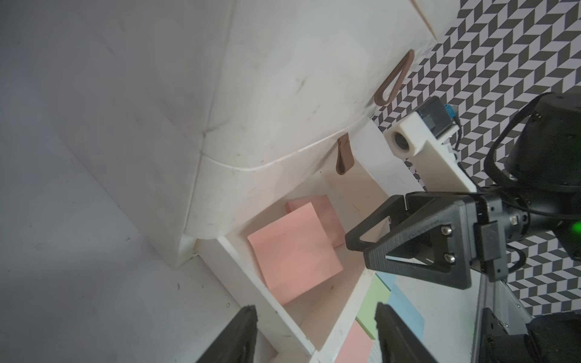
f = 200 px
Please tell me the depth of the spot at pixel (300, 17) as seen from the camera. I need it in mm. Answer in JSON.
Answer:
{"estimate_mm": 52}
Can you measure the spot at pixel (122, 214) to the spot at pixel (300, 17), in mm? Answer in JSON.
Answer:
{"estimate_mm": 222}
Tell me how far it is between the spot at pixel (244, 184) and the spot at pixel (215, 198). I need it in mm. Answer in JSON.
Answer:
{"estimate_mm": 17}
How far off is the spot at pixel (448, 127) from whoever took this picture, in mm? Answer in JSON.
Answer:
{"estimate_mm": 181}
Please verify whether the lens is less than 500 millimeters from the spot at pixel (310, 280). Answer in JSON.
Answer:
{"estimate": true}
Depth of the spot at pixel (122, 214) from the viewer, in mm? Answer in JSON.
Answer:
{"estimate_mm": 185}
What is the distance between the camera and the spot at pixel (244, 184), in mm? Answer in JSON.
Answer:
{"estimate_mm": 109}
